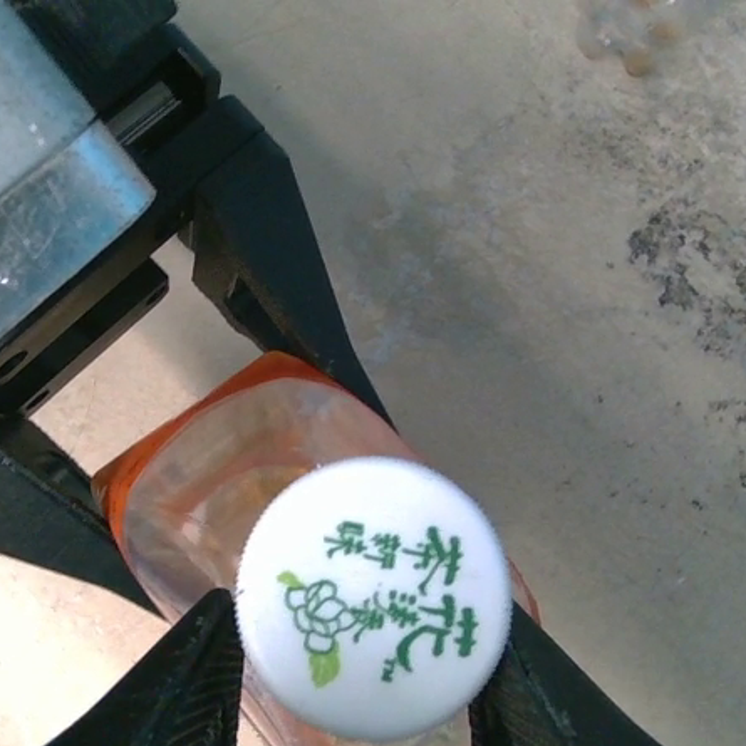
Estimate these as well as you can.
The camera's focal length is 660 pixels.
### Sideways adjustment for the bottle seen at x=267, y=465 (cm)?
Left 1.7 cm

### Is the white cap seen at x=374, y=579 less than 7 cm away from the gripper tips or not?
Yes

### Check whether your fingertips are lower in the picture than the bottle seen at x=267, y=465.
Yes

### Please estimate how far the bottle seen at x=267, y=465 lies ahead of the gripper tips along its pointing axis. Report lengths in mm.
37 mm

